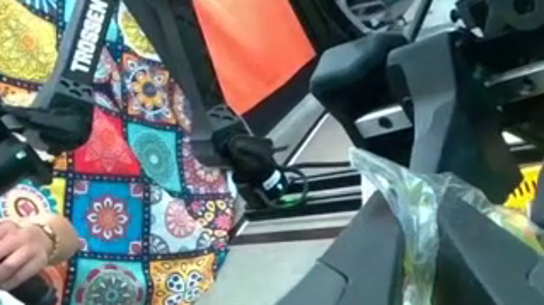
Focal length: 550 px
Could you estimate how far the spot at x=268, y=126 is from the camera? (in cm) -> Estimated at 326.4 cm.
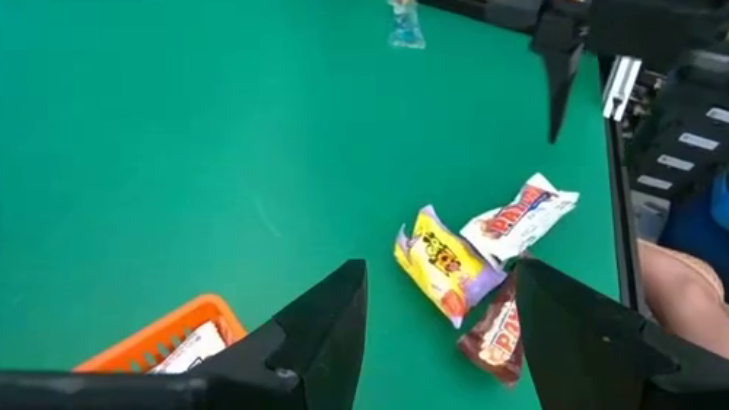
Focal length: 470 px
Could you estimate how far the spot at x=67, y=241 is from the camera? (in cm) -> Estimated at 31.4 cm.
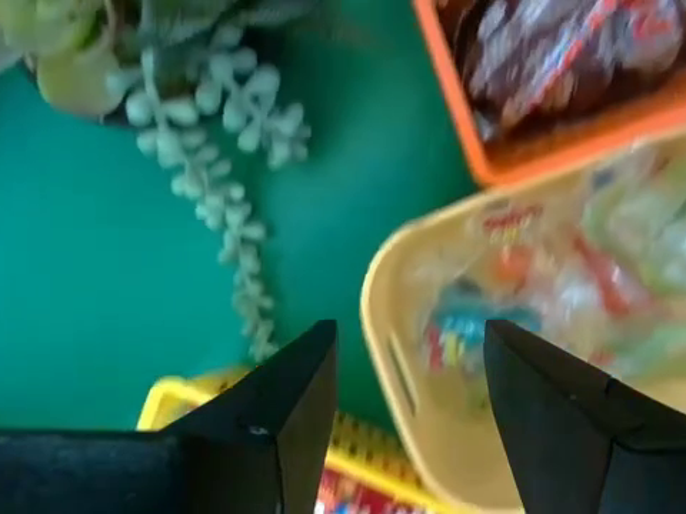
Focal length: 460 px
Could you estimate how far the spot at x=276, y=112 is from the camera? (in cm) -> Estimated at 15.3 cm.
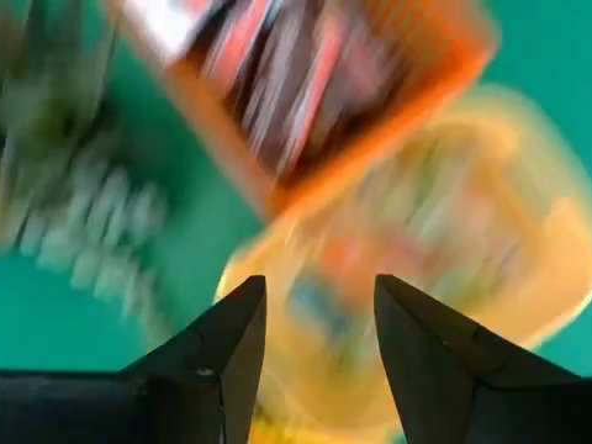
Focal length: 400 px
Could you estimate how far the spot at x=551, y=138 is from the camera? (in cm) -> Estimated at 23.1 cm.
